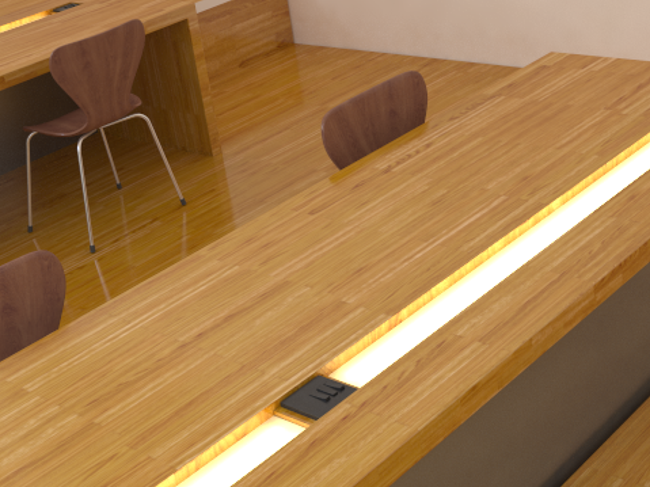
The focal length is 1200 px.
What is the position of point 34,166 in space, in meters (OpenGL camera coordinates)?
(-1.17, 0.31, -4.83)

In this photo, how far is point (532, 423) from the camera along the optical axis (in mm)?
2019

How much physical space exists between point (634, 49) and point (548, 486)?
297 cm

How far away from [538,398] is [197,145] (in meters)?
2.86

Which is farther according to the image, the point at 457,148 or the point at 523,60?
the point at 523,60

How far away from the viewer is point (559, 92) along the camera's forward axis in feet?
9.67

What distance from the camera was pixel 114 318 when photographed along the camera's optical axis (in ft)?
7.21

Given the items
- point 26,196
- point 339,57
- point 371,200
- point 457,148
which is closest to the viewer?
point 371,200

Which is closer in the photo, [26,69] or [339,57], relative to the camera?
[26,69]

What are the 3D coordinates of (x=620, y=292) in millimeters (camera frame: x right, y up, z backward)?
(525, -85, -2172)

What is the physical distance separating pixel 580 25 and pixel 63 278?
3.07 meters

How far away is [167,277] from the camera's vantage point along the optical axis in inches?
91.3

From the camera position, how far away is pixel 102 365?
6.71 ft

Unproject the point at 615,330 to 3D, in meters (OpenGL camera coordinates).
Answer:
(0.52, -0.15, -2.18)

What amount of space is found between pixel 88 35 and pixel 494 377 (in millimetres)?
2699

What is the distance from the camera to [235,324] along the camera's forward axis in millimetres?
2111

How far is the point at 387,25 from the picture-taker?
550 cm

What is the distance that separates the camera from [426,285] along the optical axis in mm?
2143

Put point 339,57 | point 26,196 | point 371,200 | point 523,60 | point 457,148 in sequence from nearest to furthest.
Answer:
point 371,200 → point 457,148 → point 26,196 → point 523,60 → point 339,57

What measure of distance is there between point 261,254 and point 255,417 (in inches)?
22.1

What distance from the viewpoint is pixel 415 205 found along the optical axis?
246 cm

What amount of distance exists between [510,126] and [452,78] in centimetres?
235

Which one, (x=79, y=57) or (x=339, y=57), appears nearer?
(x=79, y=57)
